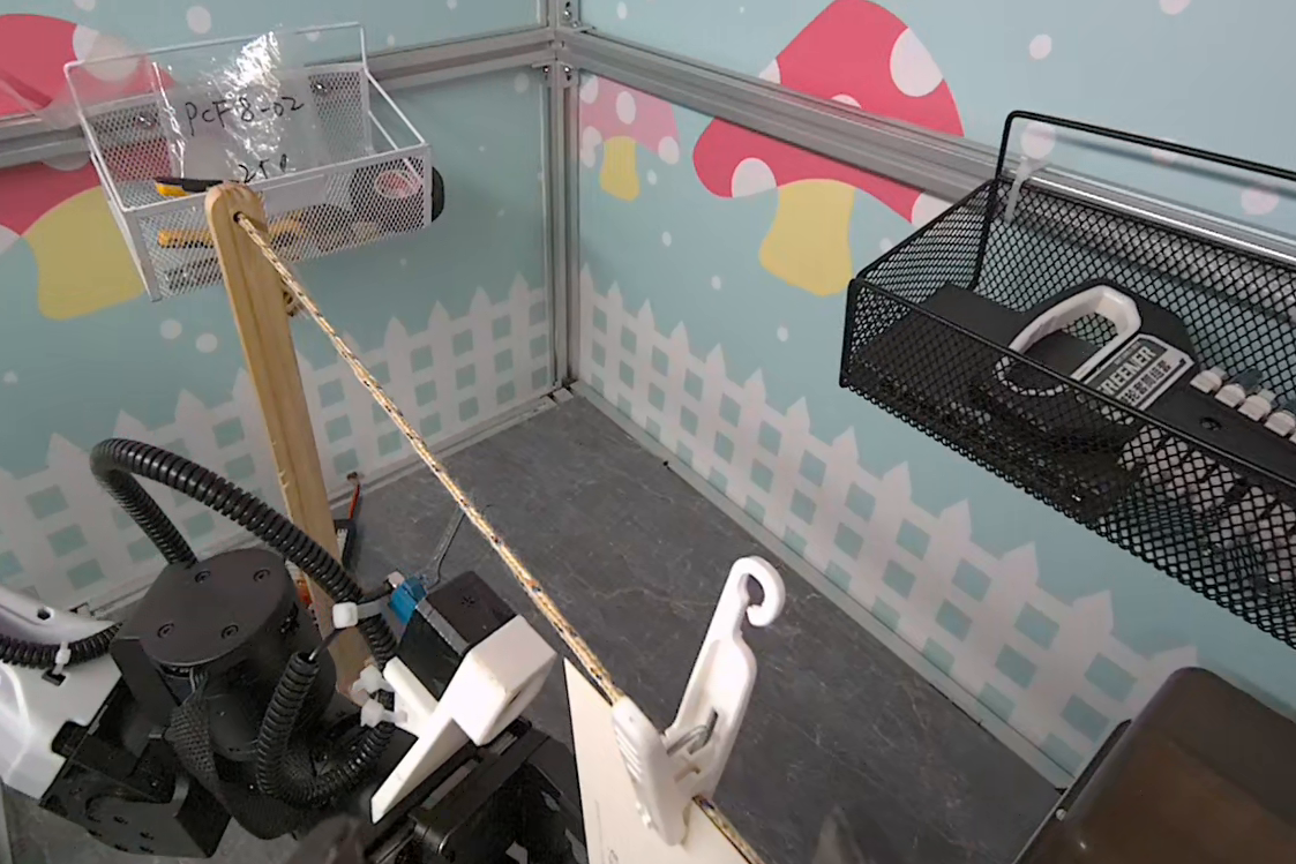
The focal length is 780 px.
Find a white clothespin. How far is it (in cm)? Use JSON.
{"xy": [679, 764], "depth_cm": 18.5}
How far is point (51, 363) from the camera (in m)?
0.722
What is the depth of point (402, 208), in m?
0.697
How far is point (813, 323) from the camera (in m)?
0.748
